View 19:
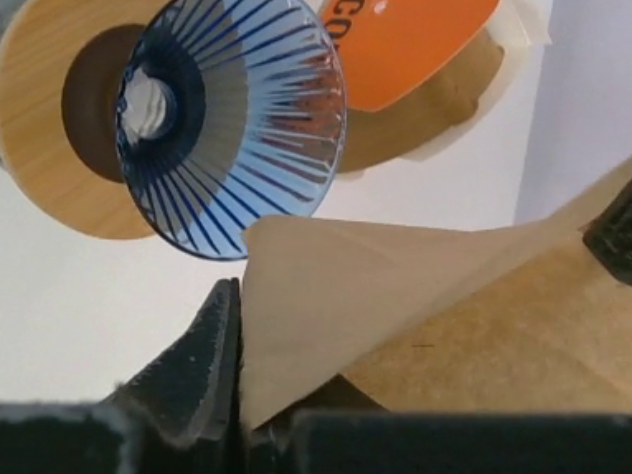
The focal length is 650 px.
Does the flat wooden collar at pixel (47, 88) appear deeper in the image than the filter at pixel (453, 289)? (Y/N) Y
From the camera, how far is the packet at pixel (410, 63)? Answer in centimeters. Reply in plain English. The packet at pixel (410, 63) has a depth from the camera of 40.0 centimeters.
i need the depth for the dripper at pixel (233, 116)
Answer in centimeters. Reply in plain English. From the lens, the dripper at pixel (233, 116) is about 25.5 centimeters away.
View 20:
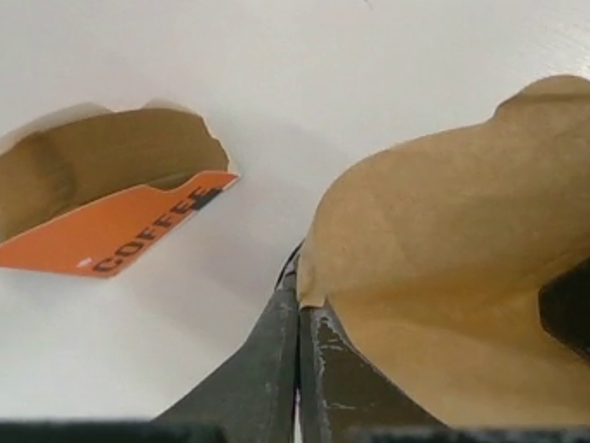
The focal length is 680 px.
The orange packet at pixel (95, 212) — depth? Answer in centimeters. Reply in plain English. The estimated depth of the orange packet at pixel (95, 212) from the camera is 40.0 centimeters.
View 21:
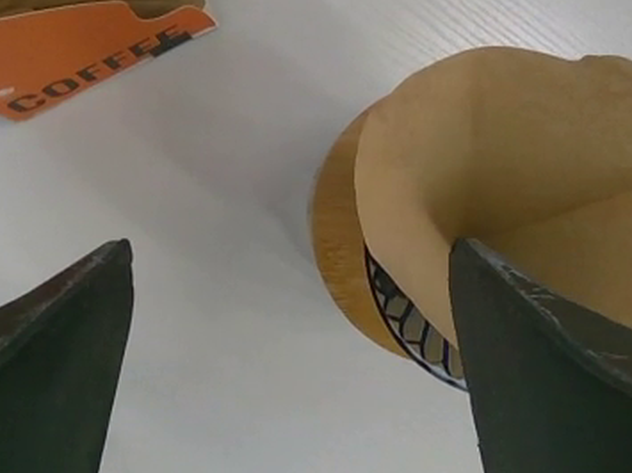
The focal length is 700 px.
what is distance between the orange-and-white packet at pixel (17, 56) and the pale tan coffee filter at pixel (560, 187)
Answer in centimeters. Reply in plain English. Measured in 3D, the distance from the orange-and-white packet at pixel (17, 56) to the pale tan coffee filter at pixel (560, 187) is 23.6 centimeters.
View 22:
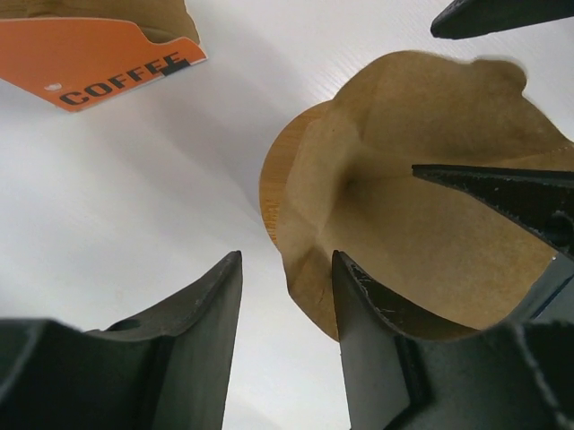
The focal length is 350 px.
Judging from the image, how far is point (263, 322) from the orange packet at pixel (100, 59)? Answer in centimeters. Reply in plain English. Going straight from point (263, 322) to the orange packet at pixel (100, 59) covers 25.8 centimeters.
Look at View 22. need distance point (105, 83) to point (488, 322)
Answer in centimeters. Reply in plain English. Measured in 3D, the distance from point (105, 83) to point (488, 322) is 30.2 centimeters.
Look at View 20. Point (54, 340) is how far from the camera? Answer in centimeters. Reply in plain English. From the look of it, point (54, 340) is 51.3 centimeters from the camera.
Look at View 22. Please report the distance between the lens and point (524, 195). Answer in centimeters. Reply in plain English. The scene depth at point (524, 195) is 9.7 centimeters.
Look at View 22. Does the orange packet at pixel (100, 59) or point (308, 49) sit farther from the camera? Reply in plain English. Seen from the camera, of the orange packet at pixel (100, 59) and point (308, 49) the further one is point (308, 49).
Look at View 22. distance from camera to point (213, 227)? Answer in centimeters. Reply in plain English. From where the picture was taken, point (213, 227) is about 32.6 centimeters away.
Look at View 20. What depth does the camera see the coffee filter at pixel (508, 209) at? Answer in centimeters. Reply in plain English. The coffee filter at pixel (508, 209) appears at a camera distance of 15.4 centimeters.
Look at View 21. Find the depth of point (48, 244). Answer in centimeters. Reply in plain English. The camera is separated from point (48, 244) by 39.4 centimeters.
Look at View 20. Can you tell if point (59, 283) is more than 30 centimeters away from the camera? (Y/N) Y
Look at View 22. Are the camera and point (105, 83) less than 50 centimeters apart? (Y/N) Y
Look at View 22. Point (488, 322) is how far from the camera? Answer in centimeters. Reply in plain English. The photo places point (488, 322) at a depth of 15.0 centimeters.
